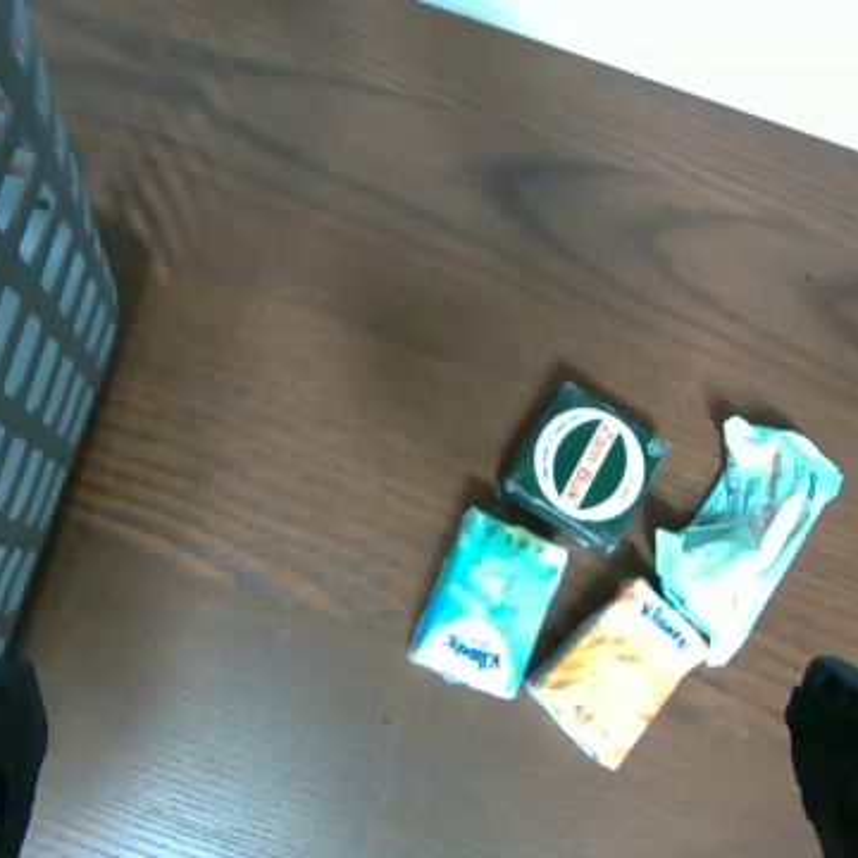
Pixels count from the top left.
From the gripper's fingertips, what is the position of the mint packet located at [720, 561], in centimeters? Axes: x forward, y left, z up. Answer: (26.7, -14.6, -2.8)
